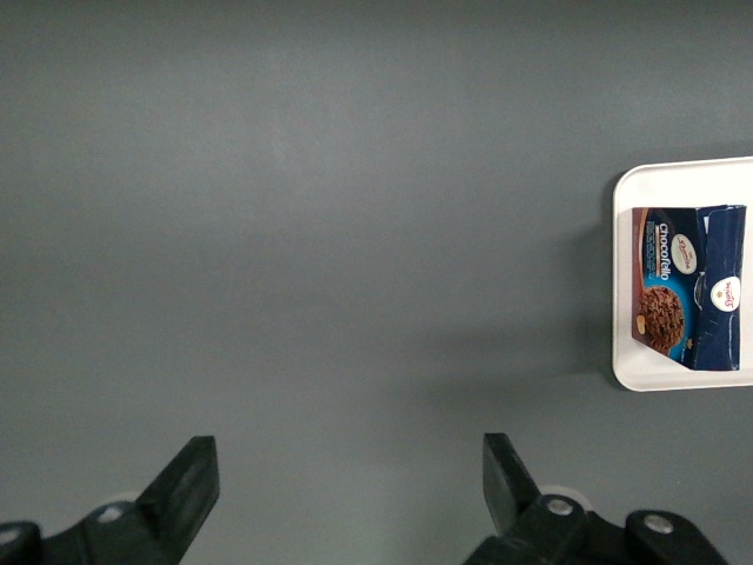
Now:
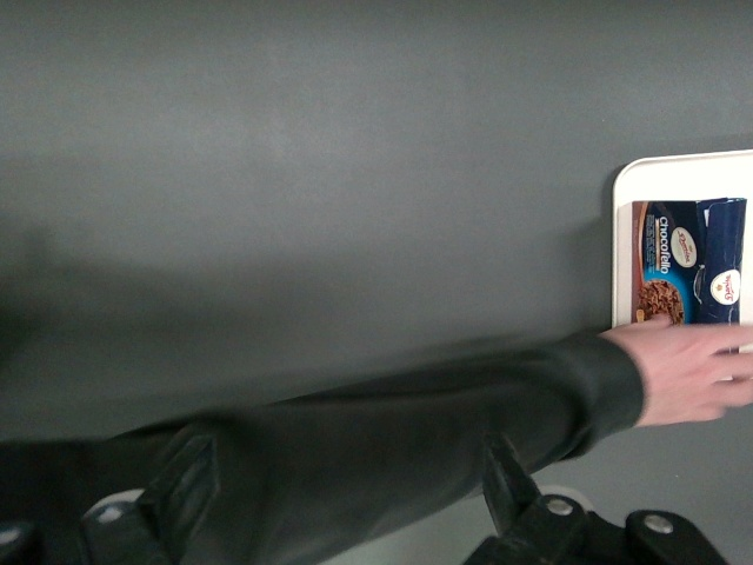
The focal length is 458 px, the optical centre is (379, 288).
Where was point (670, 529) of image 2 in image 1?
on the gripper
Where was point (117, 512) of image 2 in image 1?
on the gripper
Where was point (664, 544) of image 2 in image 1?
on the gripper
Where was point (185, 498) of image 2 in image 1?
on the gripper
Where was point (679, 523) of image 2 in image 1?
on the gripper
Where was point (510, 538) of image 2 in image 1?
on the gripper
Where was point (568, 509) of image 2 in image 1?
on the gripper
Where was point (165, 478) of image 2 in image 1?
on the gripper
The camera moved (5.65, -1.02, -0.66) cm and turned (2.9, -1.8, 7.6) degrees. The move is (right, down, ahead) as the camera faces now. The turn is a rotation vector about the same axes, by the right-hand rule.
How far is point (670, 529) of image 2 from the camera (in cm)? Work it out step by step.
Same point in image 1: it moves with the camera, so can't triangulate
Depth ≈ 9.1 cm
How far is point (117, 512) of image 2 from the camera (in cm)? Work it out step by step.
Same point in image 1: it moves with the camera, so can't triangulate
Depth ≈ 10.4 cm
